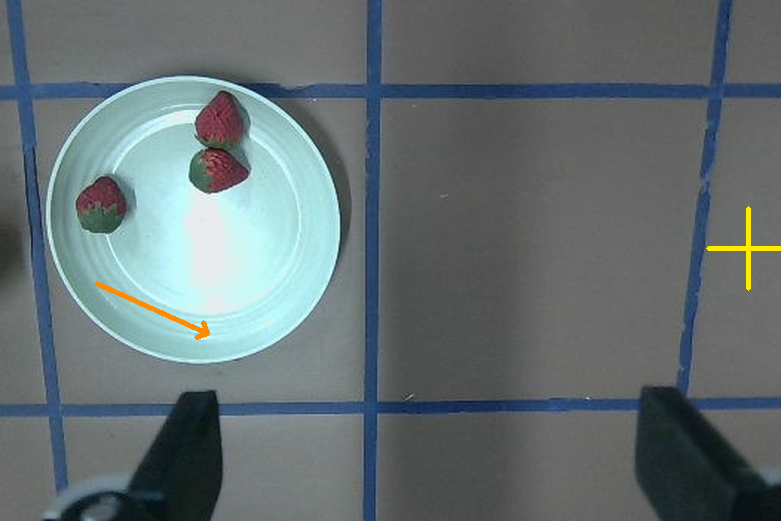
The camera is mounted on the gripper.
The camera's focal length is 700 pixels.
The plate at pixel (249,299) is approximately 0.196m in width.
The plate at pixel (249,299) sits 0.498m from the camera.
